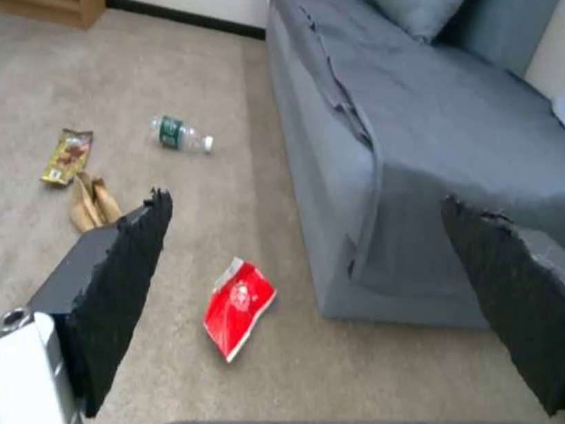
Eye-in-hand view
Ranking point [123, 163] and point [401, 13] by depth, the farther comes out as point [401, 13].
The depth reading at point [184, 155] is 0.961 m.
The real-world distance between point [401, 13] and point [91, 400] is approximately 1.327 m.
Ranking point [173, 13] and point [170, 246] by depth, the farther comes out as point [173, 13].
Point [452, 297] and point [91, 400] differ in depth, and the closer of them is point [91, 400].
